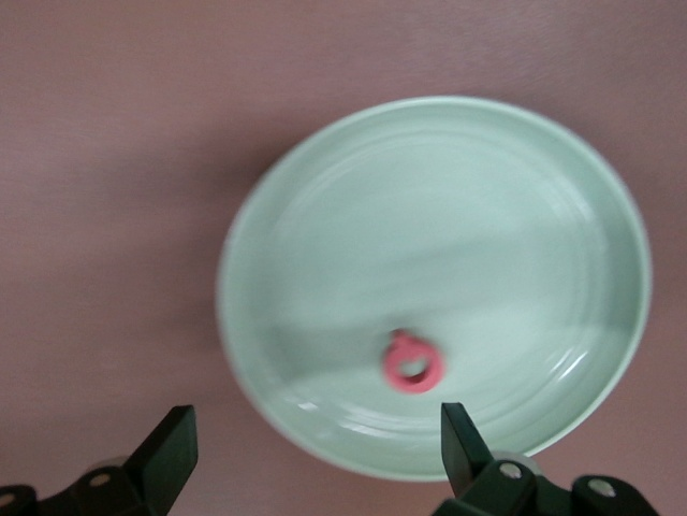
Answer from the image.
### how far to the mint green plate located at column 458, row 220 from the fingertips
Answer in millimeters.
108

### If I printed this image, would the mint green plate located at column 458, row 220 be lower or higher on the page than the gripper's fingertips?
higher

